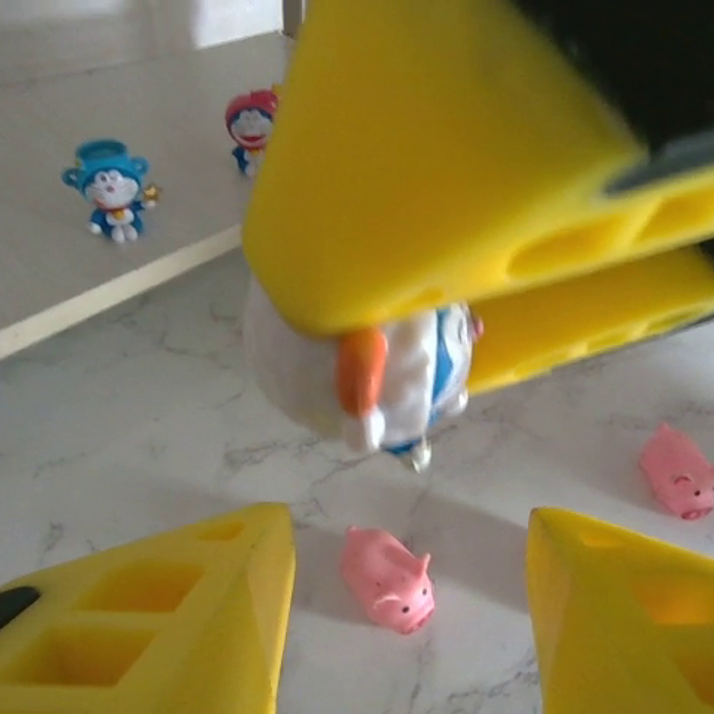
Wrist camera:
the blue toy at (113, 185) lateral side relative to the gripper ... Left.
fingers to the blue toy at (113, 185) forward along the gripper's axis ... 20.9 centimeters.
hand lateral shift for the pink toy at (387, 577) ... 1.1 centimeters left.
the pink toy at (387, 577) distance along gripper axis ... 9.7 centimeters.
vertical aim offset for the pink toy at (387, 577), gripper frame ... 12.9 centimeters down.
